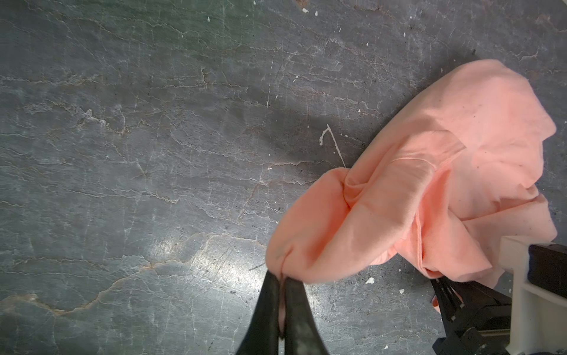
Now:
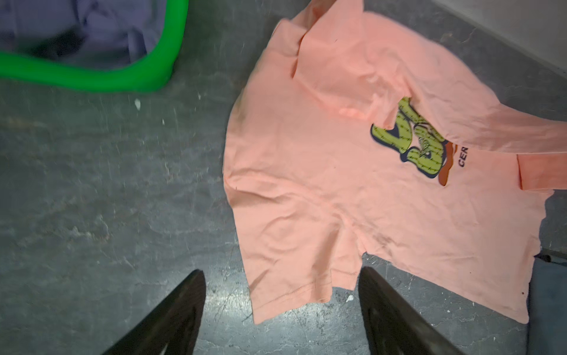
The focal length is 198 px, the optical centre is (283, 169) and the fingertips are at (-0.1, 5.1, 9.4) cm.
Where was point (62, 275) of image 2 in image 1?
[66, 159]
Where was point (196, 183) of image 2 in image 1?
[231, 101]
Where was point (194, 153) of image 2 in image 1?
[235, 66]
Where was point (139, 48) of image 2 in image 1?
out of view
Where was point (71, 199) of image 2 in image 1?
[91, 76]
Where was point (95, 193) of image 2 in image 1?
[119, 77]
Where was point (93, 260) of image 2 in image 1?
[102, 153]
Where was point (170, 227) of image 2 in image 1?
[193, 142]
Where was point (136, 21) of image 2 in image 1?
out of view
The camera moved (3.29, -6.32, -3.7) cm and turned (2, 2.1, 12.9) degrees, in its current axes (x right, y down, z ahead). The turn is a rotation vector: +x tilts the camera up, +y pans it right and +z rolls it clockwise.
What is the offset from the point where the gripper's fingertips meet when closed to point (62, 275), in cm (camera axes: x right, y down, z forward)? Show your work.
Same point in image 1: (66, 159)
Lens distortion: small, but non-square pixels can throw off triangulation
Depth ~ 21.2 cm
Right of the camera ~ -23.6 cm
Down from the camera ~ 10.7 cm
Offset = (right, down, depth) - fingertips = (-23.6, 10.7, 21.2) - (-0.1, 5.1, 9.4) = (-23.5, 5.6, 11.8) cm
Would the fingertips close on that exact spot? no
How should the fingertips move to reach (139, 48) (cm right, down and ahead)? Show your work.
Same point in image 1: out of view, so can't triangulate
Depth ~ 21.8 cm
Right of the camera ~ -15.8 cm
Down from the camera ~ -12.4 cm
Offset = (right, down, depth) - fingertips = (-15.8, -12.4, 21.8) - (-0.1, 5.1, 9.4) = (-15.7, -17.5, 12.4) cm
Would the fingertips close on that exact spot? no
